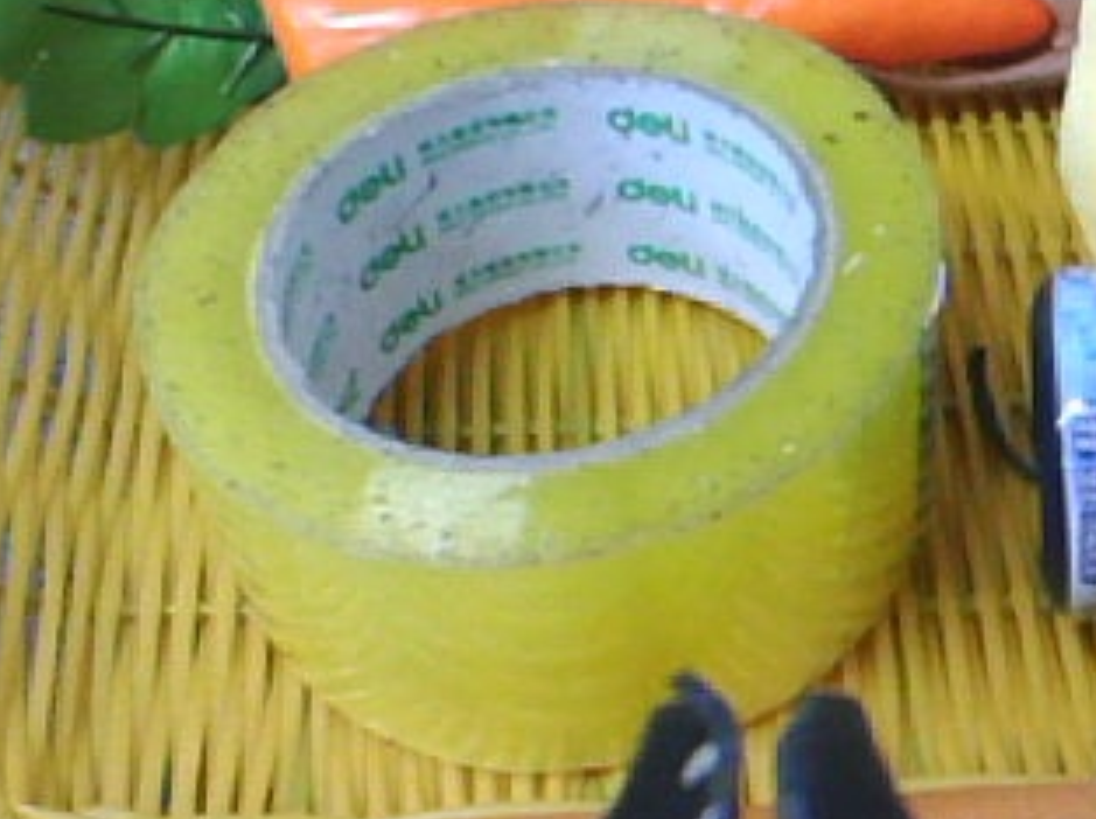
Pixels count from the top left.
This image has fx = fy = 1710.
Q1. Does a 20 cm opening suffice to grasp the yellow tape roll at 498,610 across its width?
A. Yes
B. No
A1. A

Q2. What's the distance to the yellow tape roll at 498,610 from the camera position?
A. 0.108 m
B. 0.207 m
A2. B

